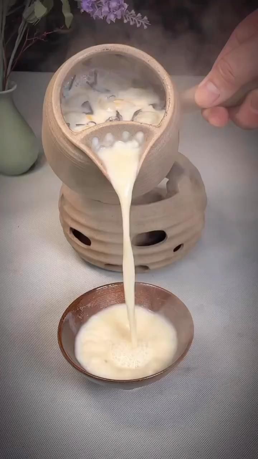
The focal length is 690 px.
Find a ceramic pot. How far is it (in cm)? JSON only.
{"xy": [79, 143], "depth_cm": 43.8}
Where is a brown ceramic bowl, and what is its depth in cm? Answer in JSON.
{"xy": [116, 297], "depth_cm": 47.9}
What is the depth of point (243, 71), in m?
0.469
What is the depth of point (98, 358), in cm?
44.2
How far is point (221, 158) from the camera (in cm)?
66.6
